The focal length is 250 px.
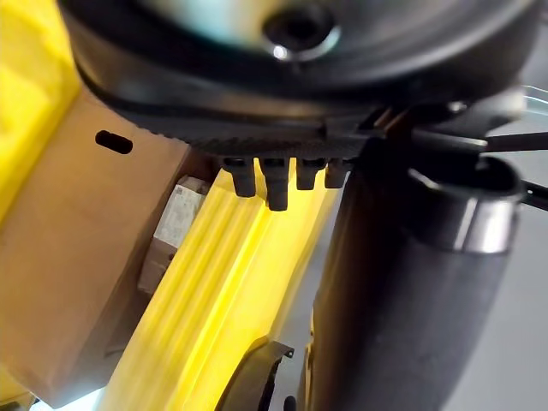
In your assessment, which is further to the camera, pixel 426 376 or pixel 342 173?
pixel 342 173

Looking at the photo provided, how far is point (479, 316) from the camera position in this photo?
0.159 ft

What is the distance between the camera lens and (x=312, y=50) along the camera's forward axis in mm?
42

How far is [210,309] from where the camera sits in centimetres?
17.2

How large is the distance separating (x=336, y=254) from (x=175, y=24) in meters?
0.06

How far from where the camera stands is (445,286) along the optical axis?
46 mm

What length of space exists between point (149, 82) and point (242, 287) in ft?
0.55

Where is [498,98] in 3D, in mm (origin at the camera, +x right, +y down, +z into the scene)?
(40, -23, 48)

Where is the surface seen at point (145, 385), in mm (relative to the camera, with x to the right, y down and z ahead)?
(-94, 109, 169)

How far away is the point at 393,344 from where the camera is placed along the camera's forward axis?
0.171ft

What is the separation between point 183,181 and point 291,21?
0.36 meters

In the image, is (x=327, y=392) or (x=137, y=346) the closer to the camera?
(x=327, y=392)

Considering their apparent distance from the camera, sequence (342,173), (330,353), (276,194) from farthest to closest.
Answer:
(276,194) → (342,173) → (330,353)

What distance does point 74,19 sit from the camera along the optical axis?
0.133ft

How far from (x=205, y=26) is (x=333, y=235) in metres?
0.05

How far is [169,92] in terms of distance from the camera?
48 millimetres

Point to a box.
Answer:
[78,258]

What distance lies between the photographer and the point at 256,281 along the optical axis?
0.742ft
